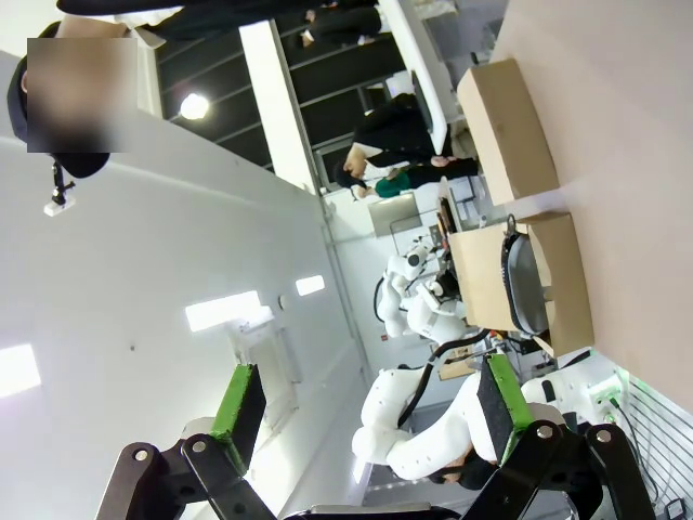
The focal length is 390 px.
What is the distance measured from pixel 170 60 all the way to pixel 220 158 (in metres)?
4.055

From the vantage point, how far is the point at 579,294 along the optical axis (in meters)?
0.593

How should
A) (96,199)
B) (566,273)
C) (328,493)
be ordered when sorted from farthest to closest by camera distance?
1. (328,493)
2. (96,199)
3. (566,273)

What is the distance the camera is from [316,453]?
11.369 ft

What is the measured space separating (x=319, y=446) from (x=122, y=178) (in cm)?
295.5

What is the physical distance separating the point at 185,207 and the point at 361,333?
3.896 m

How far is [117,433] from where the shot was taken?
1559 mm

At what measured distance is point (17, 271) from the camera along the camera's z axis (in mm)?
1269

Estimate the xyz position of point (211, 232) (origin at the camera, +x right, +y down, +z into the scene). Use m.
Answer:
(-1.043, -0.269, 2.943)

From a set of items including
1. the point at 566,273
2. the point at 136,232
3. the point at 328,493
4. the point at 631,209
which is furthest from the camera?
the point at 328,493

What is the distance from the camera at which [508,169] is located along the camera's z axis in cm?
60.7

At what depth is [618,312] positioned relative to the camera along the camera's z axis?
1.593ft

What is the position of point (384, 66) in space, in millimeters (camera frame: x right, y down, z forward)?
(692, -3614, 6515)

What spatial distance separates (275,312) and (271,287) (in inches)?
9.53

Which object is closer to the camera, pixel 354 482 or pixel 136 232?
pixel 136 232

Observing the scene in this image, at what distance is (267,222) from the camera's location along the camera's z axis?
407.2cm

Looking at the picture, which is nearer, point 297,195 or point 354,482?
point 354,482

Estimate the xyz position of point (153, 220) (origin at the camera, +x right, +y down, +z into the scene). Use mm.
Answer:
(-1214, -293, 2280)

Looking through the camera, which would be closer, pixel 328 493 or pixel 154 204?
pixel 154 204

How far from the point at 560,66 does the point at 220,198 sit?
3.105 metres

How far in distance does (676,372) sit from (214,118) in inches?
271.54

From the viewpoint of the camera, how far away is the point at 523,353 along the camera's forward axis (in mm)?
2201

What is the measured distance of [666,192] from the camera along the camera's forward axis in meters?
0.303
